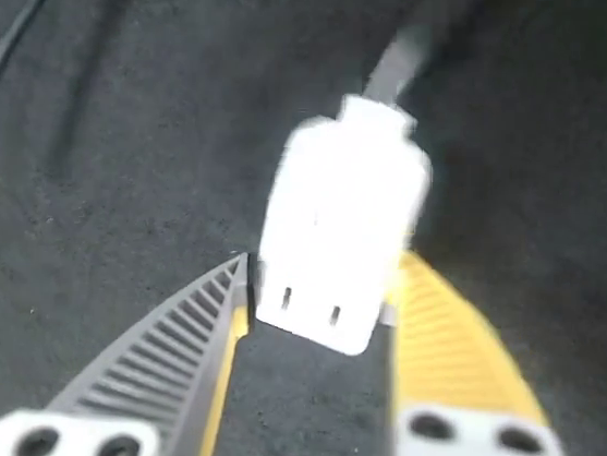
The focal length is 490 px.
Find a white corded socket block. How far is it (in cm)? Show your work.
Location: (351, 183)
Edge pixels: (298, 334), (379, 103)
Apparent size = √((379 - 298)² + (334 - 103)²) = 245 px
Physical size ≈ 5.3 cm
Distance from the camera = focal length × physical size / apparent size = 490 × 5.3 / 245 = 10.6 cm
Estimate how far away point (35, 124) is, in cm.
13.8
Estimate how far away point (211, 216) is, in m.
0.133
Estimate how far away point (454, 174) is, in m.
0.115
